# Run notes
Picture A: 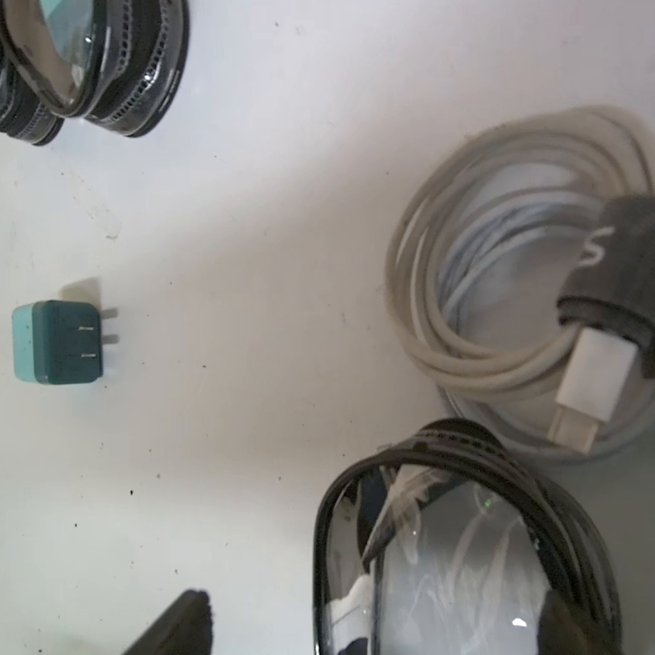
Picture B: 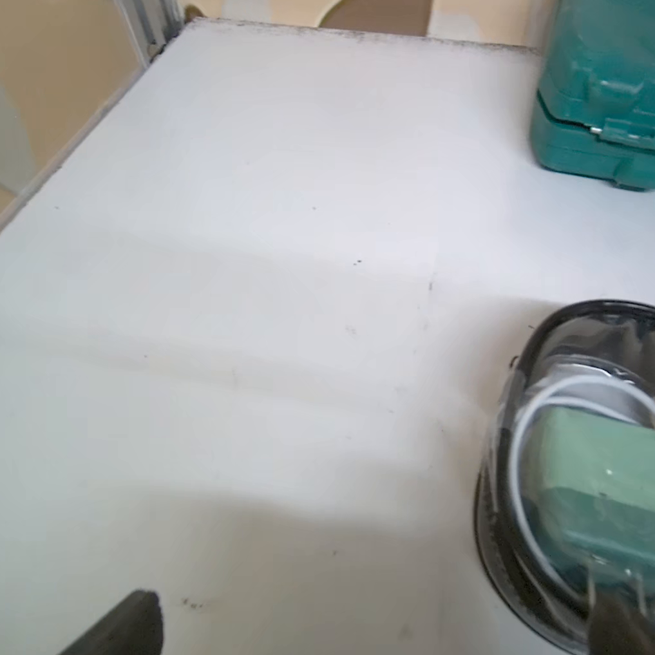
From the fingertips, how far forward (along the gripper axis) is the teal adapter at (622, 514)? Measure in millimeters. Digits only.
24
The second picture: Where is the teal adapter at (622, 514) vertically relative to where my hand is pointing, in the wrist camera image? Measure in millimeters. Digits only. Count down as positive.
-4
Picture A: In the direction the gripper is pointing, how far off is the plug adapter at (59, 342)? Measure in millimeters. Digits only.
141
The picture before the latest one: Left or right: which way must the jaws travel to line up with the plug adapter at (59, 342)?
left
